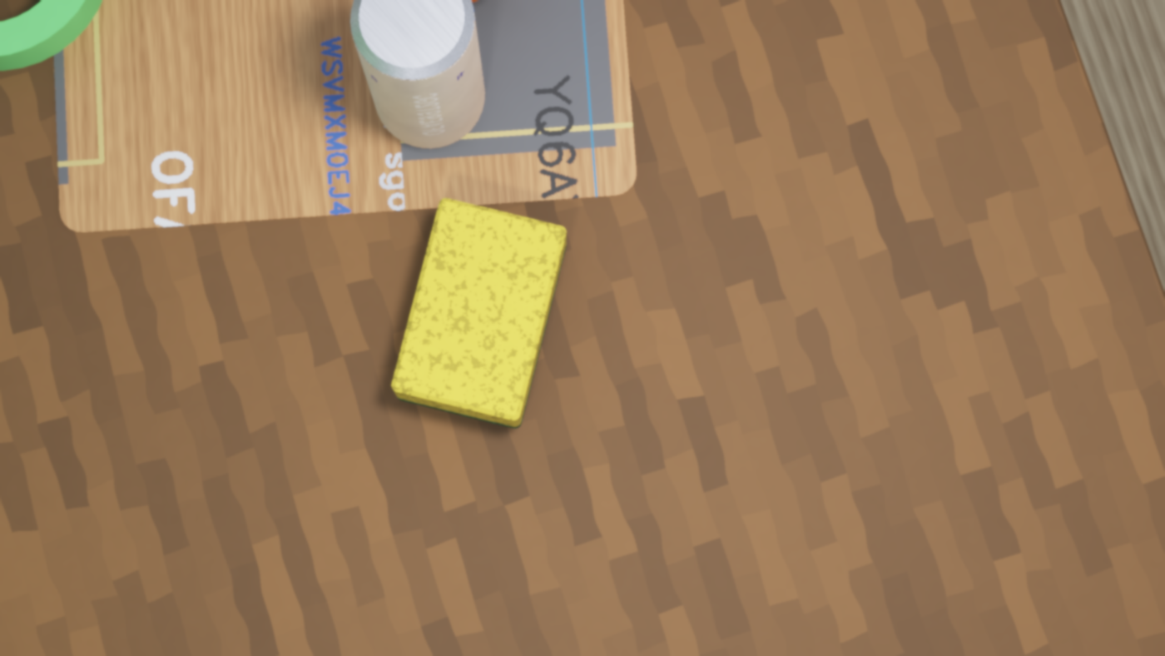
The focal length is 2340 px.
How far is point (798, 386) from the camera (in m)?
1.109
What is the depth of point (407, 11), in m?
0.997
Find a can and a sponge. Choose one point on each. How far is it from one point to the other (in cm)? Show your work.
Can: at (421, 67), depth ≈ 99.4 cm
Sponge: at (479, 313), depth ≈ 107.7 cm
Difference across the image ≈ 10.6 cm
Depth difference = 107.7 - 99.4 = 8.3 cm
Straight-line distance = √(difference across the image² + depth difference²) = √(10.6² + 8.3²) = 13.5 cm
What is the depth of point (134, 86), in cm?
112.9
